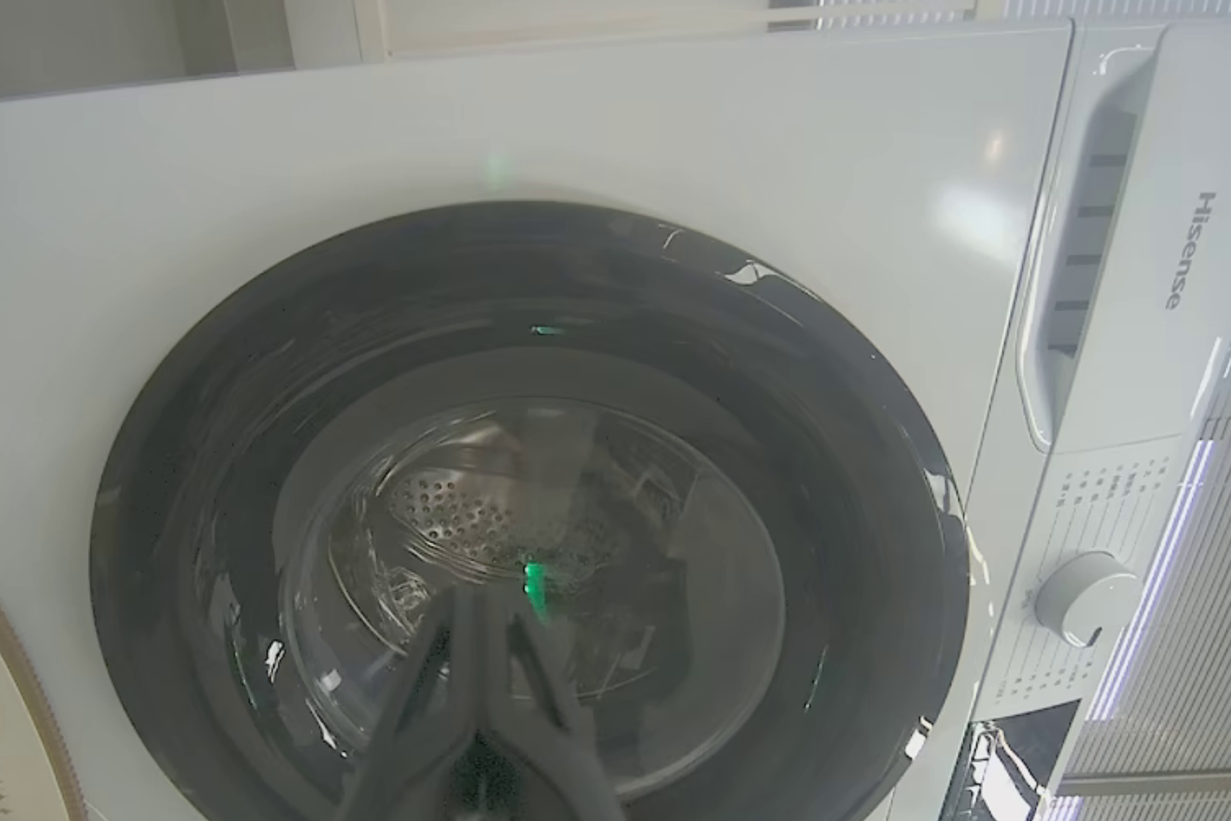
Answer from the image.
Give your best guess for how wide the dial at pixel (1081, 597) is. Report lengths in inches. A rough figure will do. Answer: It's about 2 inches across.
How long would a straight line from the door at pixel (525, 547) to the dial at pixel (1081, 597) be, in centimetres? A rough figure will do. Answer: Close to 32 centimetres.
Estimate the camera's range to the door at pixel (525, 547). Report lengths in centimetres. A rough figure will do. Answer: Approximately 50 centimetres.
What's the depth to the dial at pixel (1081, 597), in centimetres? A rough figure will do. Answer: That's 45 centimetres.
